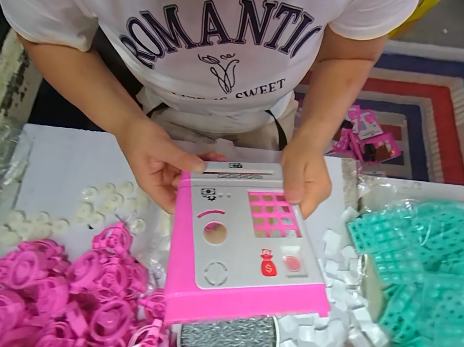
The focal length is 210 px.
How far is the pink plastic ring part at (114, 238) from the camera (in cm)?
32.6
